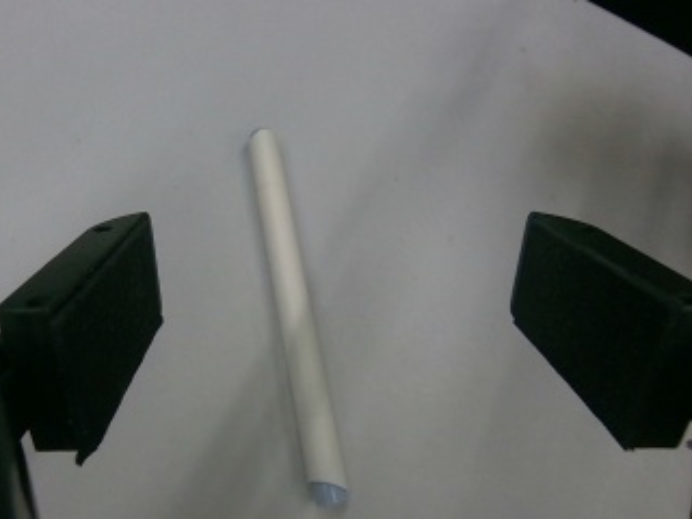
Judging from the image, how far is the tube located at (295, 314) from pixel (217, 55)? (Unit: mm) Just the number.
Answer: 139
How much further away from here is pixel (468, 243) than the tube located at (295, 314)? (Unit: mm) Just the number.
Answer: 31
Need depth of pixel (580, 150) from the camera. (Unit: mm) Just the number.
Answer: 249
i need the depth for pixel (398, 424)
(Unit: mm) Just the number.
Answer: 178
